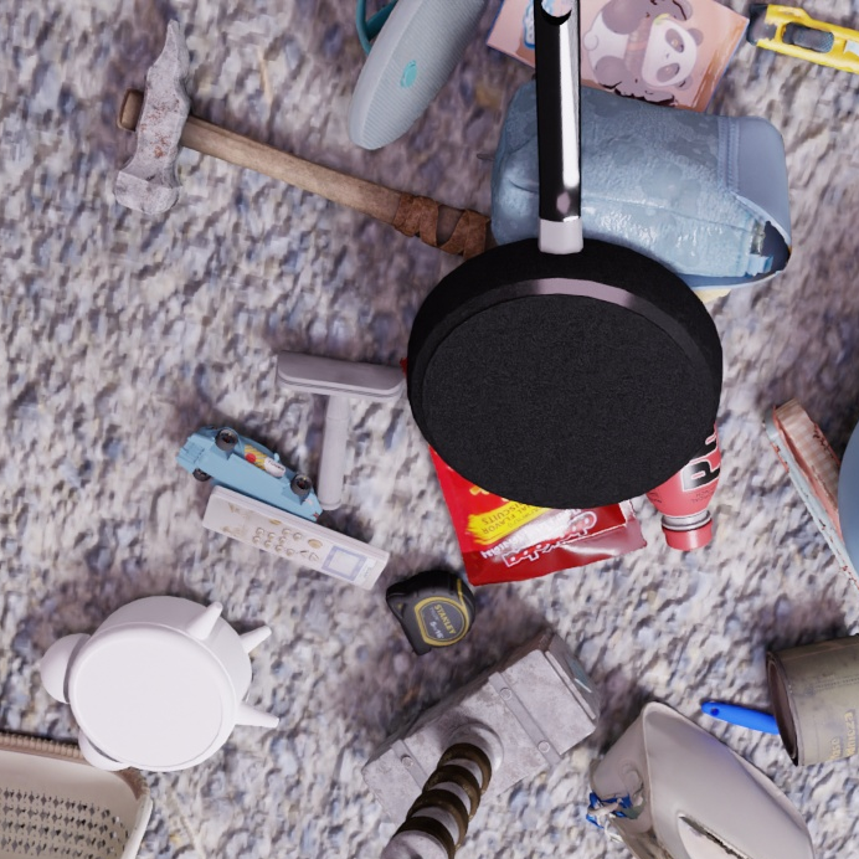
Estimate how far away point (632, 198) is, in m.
0.662
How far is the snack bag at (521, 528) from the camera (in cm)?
83.5
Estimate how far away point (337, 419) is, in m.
0.798
